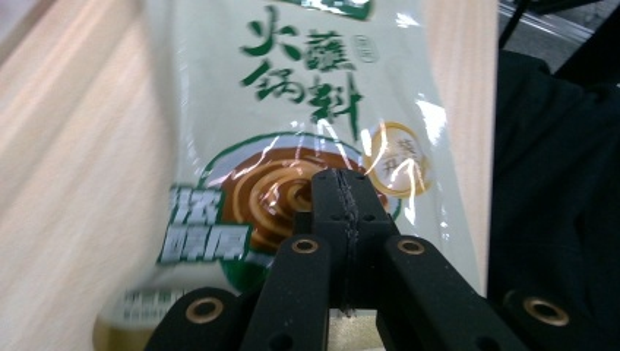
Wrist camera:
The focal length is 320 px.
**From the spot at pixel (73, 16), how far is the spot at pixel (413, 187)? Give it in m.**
Approx. 0.152 m

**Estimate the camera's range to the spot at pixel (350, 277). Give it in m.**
Approx. 0.078 m

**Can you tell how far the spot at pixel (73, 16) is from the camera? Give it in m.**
Approx. 0.126 m

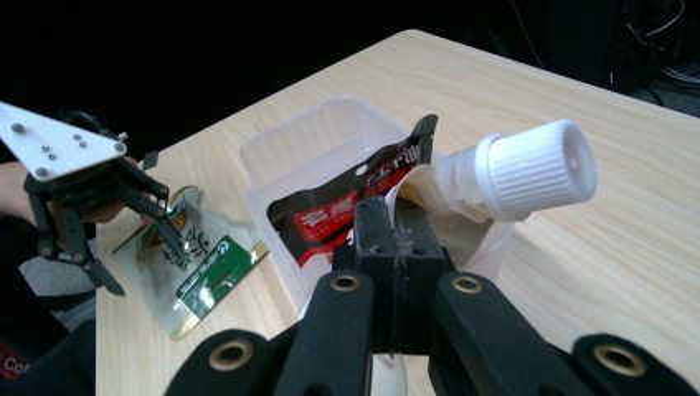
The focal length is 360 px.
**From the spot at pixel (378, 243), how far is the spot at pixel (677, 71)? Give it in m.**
Approx. 1.790 m

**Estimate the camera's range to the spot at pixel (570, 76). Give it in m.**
Approx. 1.303 m

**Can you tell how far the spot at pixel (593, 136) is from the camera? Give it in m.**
Approx. 0.371 m

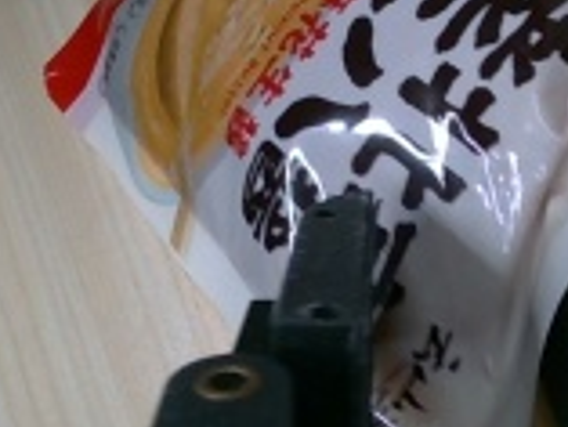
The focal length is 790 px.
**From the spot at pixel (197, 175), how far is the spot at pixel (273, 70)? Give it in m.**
Approx. 0.024 m

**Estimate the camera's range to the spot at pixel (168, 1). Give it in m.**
Approx. 0.161 m

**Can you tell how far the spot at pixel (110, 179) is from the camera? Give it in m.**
Approx. 0.178 m

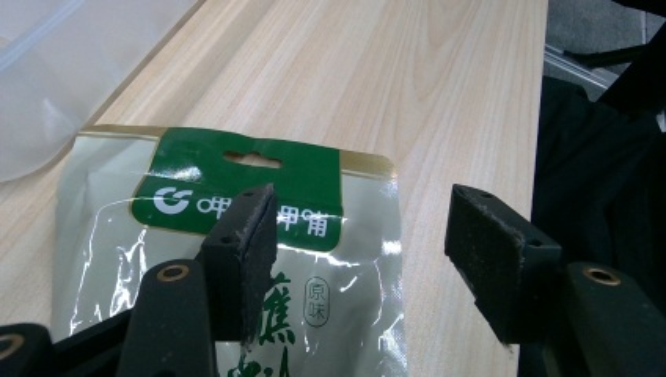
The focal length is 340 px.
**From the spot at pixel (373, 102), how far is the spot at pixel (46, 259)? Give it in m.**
Approx. 0.149 m

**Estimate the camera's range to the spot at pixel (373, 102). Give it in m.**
Approx. 0.173 m

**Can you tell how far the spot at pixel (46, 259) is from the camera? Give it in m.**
Approx. 0.118 m

